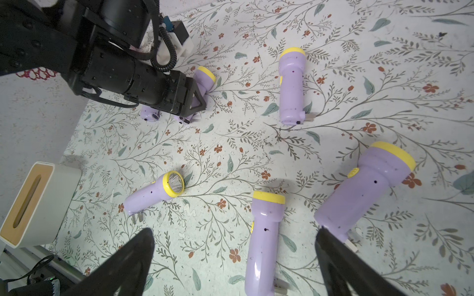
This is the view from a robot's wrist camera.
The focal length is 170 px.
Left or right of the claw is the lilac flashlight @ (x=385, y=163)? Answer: Right
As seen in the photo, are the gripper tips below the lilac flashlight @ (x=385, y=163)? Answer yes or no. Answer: Yes
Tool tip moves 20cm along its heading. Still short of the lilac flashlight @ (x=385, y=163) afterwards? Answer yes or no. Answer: No
